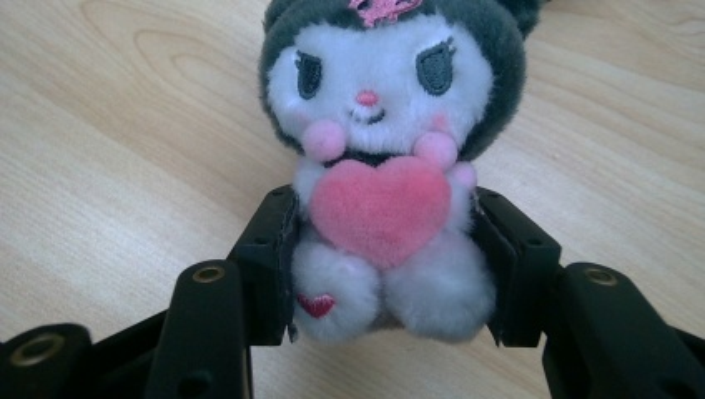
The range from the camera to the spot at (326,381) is 0.149 meters.
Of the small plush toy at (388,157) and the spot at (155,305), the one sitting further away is the spot at (155,305).
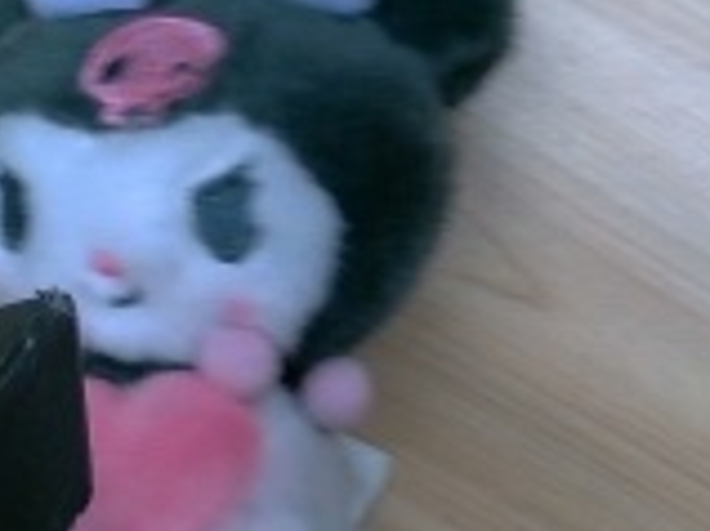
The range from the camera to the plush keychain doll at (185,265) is 0.122 meters.
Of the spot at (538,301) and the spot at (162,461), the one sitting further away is the spot at (538,301).
